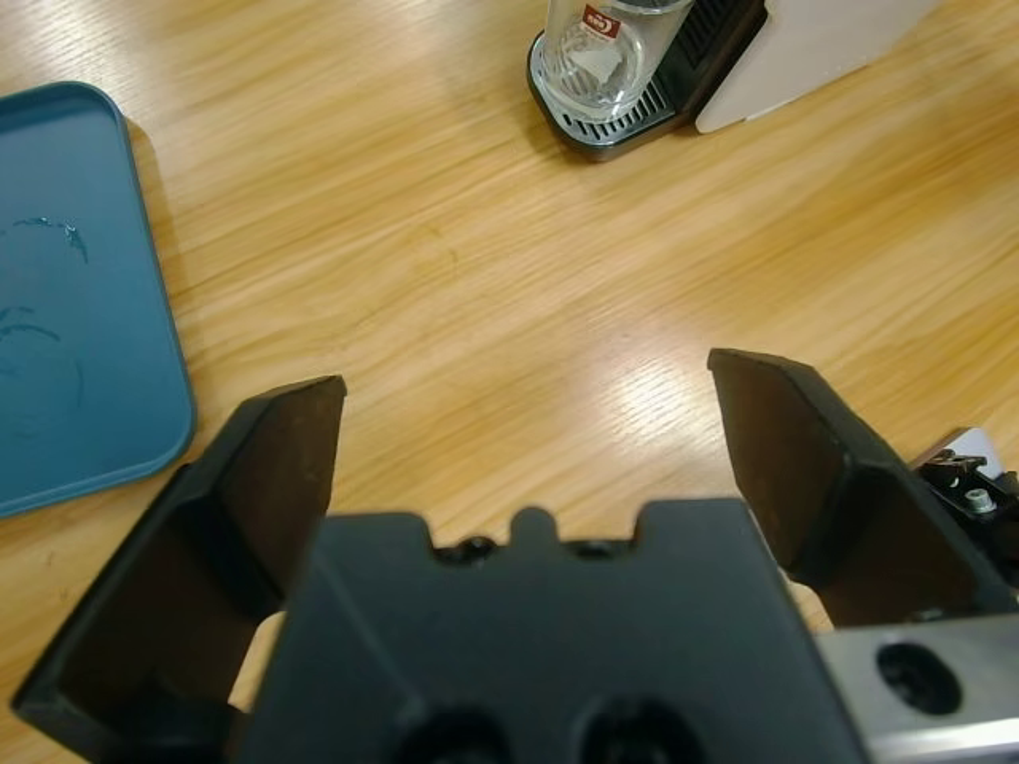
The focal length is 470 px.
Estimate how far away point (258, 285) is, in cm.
28.1
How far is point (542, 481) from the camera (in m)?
0.297
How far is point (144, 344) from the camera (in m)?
0.268
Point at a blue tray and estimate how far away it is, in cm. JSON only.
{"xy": [97, 406], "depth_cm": 26.2}
